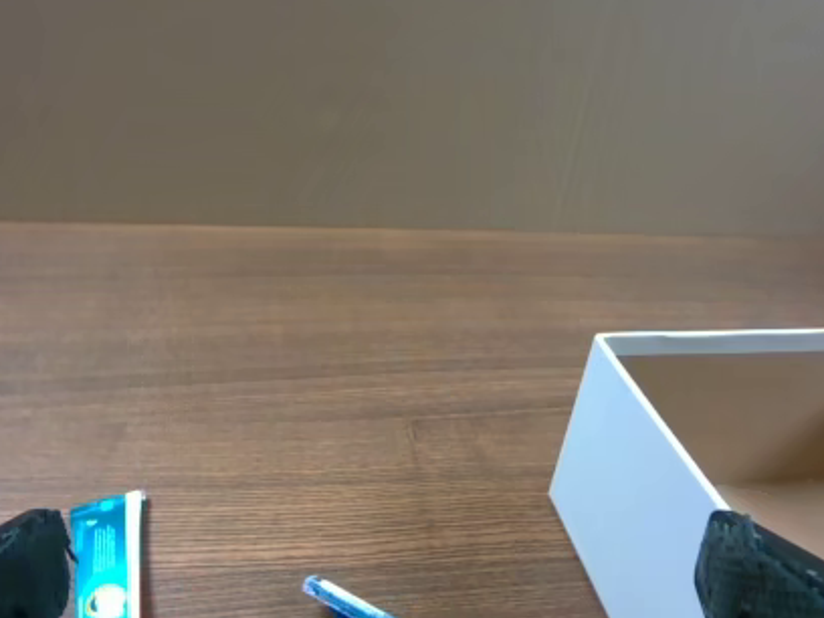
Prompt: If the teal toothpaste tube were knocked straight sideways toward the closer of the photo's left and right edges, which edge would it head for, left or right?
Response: left

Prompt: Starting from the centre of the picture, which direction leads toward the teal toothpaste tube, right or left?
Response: left

